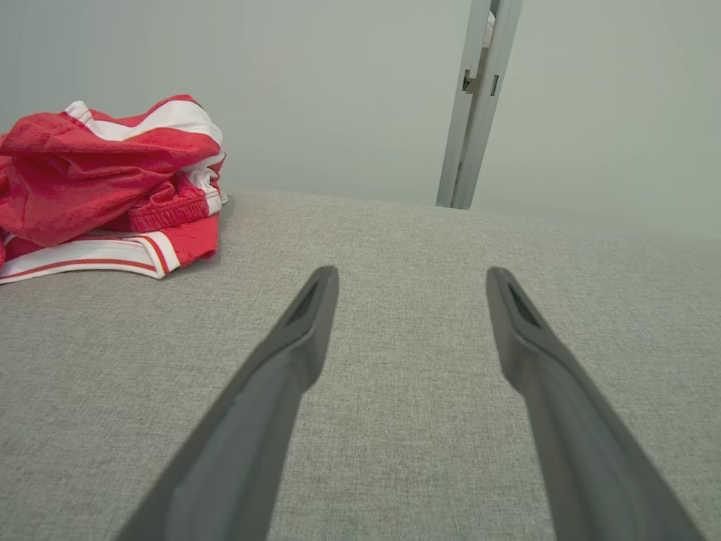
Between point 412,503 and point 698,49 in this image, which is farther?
point 698,49

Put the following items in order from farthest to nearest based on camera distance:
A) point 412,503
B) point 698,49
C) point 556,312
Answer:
1. point 698,49
2. point 556,312
3. point 412,503

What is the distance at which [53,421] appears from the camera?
0.666 feet

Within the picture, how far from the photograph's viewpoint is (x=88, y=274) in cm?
29.6

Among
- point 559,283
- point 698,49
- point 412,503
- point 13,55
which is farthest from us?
point 13,55

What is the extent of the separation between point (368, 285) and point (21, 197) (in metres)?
0.259

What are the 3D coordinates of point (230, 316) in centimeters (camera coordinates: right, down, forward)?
(-8.8, 3.2, 26.5)

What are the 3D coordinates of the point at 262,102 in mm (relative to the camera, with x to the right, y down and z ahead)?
(-171, -297, 663)

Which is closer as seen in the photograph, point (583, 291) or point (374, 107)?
point (583, 291)

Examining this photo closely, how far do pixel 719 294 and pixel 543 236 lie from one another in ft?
0.580

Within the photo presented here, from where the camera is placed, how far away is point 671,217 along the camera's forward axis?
0.756m

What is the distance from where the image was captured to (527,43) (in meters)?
0.585

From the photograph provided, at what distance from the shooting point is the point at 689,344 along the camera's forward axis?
0.843ft

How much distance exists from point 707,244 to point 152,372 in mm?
608

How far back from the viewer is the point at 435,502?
0.176 metres

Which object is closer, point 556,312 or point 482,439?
point 482,439

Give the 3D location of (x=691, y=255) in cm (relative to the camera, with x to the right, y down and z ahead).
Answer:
(39.1, -1.7, 38.8)

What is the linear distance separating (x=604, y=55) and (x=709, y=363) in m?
0.592

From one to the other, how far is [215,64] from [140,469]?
0.641 m

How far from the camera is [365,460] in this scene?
190mm

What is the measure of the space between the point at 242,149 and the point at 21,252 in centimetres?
46.7

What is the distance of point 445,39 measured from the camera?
1.937ft

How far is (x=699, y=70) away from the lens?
0.587 meters
